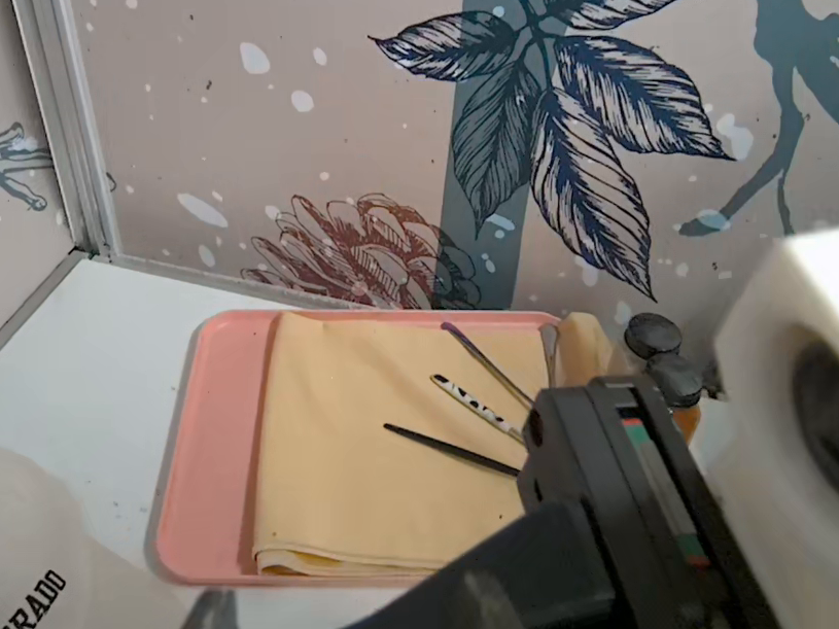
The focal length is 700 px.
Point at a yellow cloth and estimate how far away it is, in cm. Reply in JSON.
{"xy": [368, 505], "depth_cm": 56.1}
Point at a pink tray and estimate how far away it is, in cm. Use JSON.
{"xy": [210, 480], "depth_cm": 58.1}
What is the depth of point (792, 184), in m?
0.61
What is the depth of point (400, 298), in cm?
80.6
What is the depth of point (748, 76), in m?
0.57
